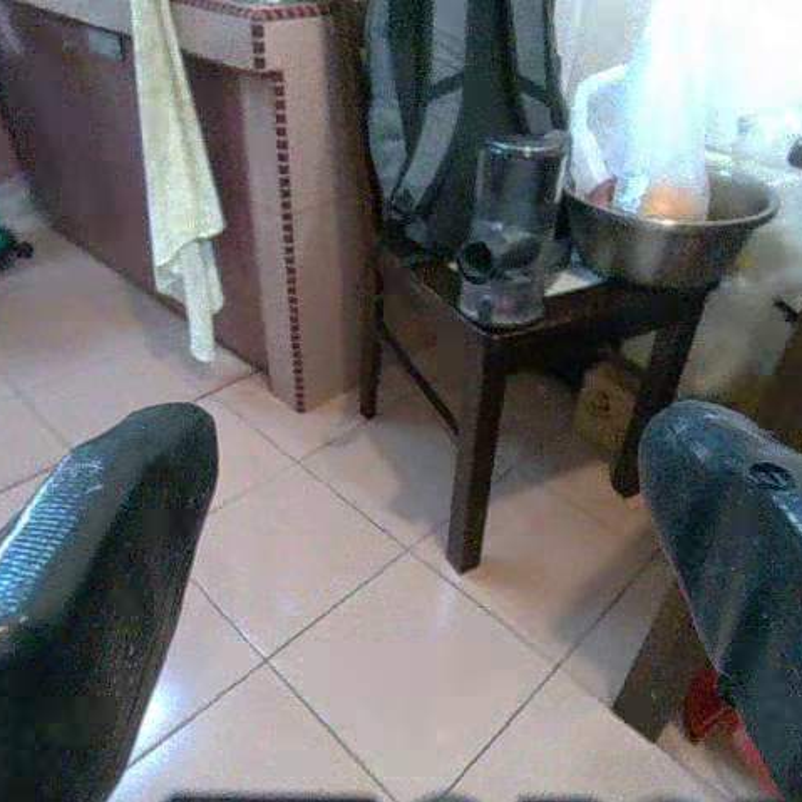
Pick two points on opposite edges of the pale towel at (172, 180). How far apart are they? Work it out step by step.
Actual size ≈ 10.7 cm
Edge pixels: (145, 184), (214, 176)
Size in pixels = √((214 - 145)² + (184 - 176)²) = 69 px
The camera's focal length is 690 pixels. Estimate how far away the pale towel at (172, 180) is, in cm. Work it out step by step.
Distance = focal length × actual size / size in pixels = 690 × 10.7 / 69 = 107.0 cm
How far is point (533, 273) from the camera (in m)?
0.774
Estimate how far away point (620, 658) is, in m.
0.912
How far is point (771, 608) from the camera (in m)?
0.071
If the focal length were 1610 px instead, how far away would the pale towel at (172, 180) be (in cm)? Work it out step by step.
Distance = focal length × actual size / size in pixels = 1610 × 10.7 / 69 = 249.7 cm
